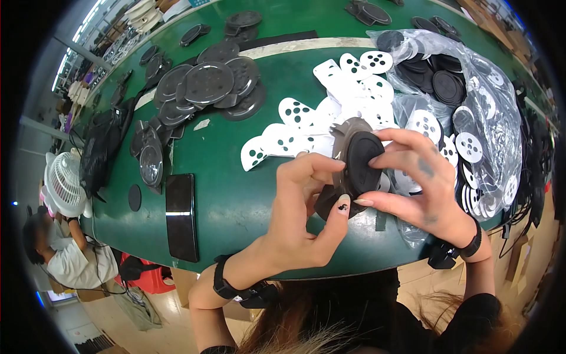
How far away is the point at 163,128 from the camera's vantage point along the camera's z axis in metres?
0.275

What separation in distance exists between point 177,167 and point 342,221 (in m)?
0.302

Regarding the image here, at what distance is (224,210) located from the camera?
10.53 inches

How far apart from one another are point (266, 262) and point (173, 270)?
2.825 ft

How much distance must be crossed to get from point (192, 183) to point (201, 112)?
0.444 feet

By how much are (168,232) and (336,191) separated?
1.000ft

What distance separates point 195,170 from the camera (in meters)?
0.284

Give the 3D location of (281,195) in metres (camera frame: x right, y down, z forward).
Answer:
(-0.007, 0.012, 0.127)

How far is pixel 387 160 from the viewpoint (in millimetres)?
134

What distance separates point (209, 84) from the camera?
246mm

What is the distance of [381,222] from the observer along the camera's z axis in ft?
0.772

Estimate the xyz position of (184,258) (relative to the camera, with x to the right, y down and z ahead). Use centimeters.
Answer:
(-18.9, 14.0, 25.6)

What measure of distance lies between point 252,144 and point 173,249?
24.1 centimetres

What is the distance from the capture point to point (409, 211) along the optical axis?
0.141m

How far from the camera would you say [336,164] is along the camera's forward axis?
11.8cm

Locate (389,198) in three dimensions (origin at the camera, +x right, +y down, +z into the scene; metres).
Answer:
(0.087, 0.017, 0.143)

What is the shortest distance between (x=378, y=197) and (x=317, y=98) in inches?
7.78

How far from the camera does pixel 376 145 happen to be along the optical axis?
0.164m
